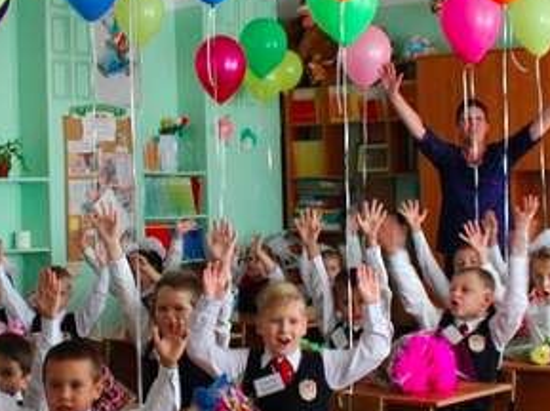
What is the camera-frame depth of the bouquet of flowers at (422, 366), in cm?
549.2
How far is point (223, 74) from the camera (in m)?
8.305
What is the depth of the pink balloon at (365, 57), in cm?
798.8
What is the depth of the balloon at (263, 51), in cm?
852.3
